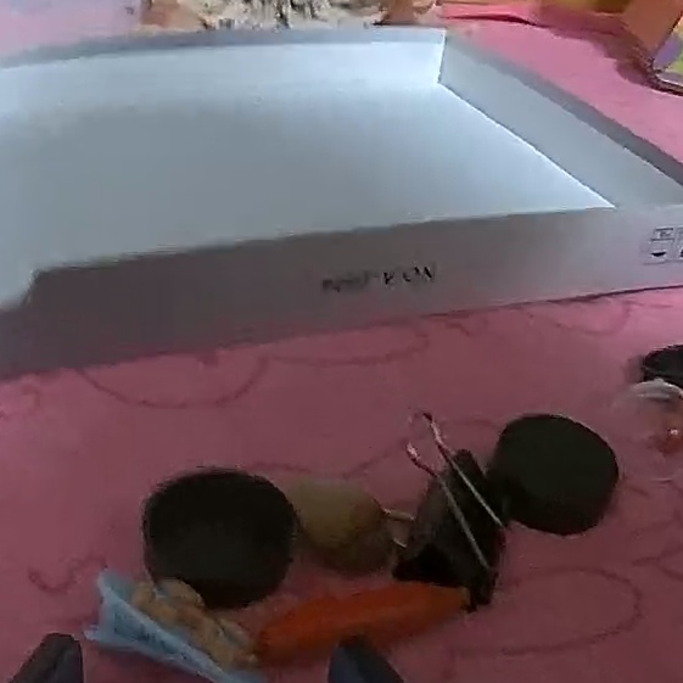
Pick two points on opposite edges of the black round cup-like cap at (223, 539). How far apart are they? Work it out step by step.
True span ≈ 3.2 cm
Opposite edges: (144, 539), (294, 539)
Span in the image = 294 - 144 = 150 px
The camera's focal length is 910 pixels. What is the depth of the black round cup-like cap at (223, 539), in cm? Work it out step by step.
Depth = focal length · true span / span in the image = 910 · 3.2 / 150 = 19.4 cm
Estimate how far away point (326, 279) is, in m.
0.259
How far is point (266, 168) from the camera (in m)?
0.362
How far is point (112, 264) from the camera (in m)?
0.235
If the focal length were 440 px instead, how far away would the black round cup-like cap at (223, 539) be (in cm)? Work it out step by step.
Depth = focal length · true span / span in the image = 440 · 3.2 / 150 = 9.4 cm
